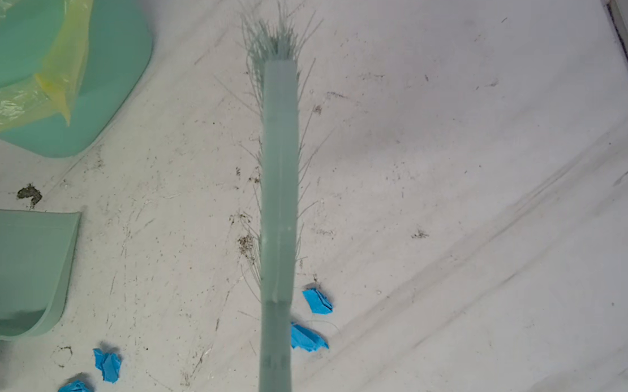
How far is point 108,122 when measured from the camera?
1.319ft

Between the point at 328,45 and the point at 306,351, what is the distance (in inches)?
10.86

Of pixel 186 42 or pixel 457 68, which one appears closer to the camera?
pixel 457 68

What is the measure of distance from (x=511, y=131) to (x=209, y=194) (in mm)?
277

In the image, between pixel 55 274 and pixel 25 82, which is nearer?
pixel 25 82

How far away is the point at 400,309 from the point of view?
33.0 centimetres

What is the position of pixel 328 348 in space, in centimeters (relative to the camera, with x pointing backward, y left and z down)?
(-32.6, -1.2, 12.5)

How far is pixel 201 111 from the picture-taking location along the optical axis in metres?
0.394

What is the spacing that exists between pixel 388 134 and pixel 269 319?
297mm

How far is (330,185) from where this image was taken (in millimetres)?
362

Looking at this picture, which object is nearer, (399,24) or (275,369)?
(275,369)

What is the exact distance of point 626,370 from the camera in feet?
1.004

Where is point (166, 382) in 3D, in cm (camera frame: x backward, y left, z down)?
(-33.0, 13.9, 16.4)

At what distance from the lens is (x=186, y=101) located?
1.307 ft

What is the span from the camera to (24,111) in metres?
0.269

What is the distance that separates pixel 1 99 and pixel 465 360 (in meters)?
0.400

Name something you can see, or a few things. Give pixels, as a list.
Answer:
- brush [278, 174]

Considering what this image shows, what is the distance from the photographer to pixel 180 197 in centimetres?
37.3
